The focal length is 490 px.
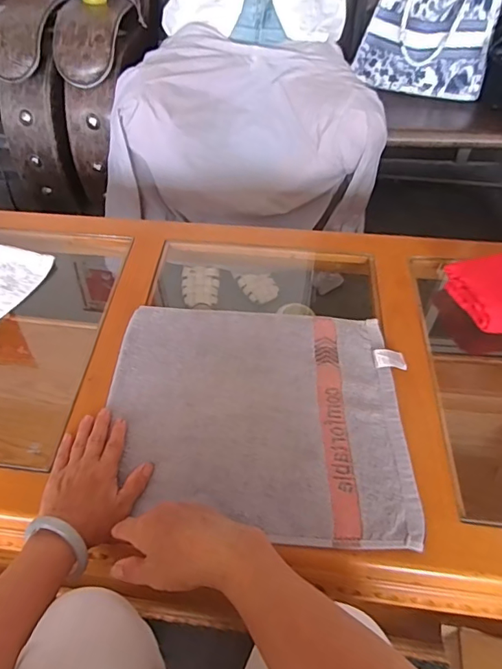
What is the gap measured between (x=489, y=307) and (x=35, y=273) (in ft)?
2.191

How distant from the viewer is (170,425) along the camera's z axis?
1.916ft

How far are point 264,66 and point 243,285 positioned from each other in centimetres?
51.3

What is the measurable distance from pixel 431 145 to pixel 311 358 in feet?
2.687

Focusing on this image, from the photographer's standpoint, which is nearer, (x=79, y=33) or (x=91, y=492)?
(x=91, y=492)

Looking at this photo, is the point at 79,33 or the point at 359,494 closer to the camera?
the point at 359,494

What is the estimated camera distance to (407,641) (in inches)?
28.62

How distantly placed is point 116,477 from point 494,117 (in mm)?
1420

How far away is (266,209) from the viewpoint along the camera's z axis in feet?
4.031

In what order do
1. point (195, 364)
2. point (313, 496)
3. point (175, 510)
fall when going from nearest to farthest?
point (175, 510) < point (313, 496) < point (195, 364)

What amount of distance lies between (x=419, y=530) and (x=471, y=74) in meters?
1.258

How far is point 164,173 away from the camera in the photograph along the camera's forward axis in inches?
44.97

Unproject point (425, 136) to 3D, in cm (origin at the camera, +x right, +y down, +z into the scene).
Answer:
(40.4, -46.3, 123.7)

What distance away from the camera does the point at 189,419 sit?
1.939 ft

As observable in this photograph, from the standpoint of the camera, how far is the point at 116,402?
598 mm

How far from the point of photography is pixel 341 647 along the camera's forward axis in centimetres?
30.8

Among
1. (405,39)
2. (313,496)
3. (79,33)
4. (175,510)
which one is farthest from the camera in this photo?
(405,39)

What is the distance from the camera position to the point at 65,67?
108.6 centimetres

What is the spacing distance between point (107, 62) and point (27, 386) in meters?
0.740

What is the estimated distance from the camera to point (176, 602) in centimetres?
72.3

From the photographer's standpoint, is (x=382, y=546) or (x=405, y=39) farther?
(x=405, y=39)

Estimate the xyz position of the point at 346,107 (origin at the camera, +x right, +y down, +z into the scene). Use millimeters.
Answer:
(197, -481, 1103)

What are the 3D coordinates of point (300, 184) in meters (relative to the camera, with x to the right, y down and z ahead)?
(0.108, -0.342, 1.174)
